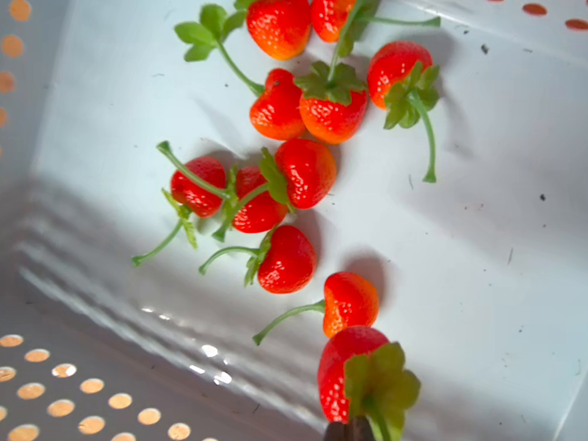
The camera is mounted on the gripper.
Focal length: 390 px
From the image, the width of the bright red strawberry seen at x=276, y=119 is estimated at 1.9 cm.
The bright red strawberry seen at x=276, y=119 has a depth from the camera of 15.9 cm.
